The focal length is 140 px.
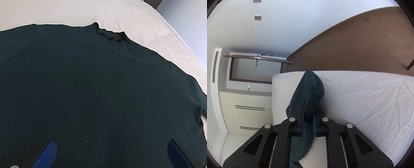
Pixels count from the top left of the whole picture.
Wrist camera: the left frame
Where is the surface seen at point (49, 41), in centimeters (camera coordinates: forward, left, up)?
(21.3, 9.4, 7.6)

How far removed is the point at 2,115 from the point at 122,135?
0.473 feet

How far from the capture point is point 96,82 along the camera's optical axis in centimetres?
19.1

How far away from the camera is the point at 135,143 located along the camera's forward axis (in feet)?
0.491

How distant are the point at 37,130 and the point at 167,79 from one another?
262 millimetres

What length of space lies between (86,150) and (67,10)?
0.368 m

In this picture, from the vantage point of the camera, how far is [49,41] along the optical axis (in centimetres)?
21.4

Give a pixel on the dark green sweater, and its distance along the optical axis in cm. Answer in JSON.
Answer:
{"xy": [78, 102], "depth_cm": 16.2}

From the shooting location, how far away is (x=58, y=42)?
0.723ft

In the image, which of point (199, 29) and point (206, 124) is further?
point (199, 29)

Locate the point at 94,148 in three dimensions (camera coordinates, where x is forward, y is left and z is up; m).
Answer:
(0.131, 0.011, -0.068)

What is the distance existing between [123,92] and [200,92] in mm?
279

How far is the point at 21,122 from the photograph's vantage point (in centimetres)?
12.0

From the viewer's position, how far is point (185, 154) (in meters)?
0.072

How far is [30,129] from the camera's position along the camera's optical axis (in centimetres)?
12.0

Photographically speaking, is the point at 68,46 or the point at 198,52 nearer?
the point at 68,46

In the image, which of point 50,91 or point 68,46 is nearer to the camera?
point 50,91

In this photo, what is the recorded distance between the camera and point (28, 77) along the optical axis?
0.511ft
